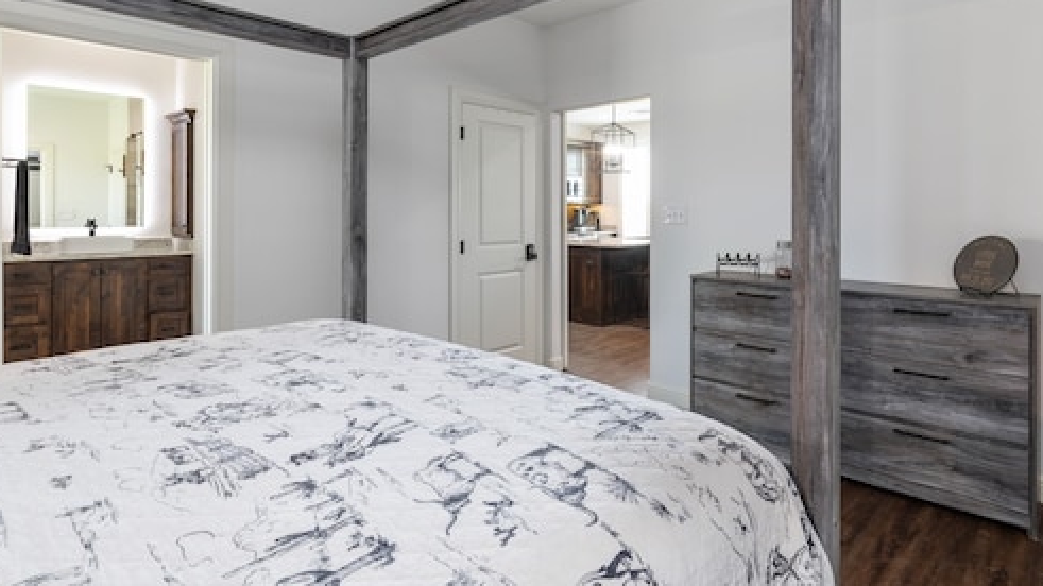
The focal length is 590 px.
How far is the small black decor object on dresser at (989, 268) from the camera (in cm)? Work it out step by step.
Opposite edges: (952, 264), (1019, 264)
Physical size: about 29.1 cm
Size in the image = 1019 - 952 = 67 px
Depth = focal length * physical size / size in the image = 590 * 29.1 / 67 = 256.3 cm
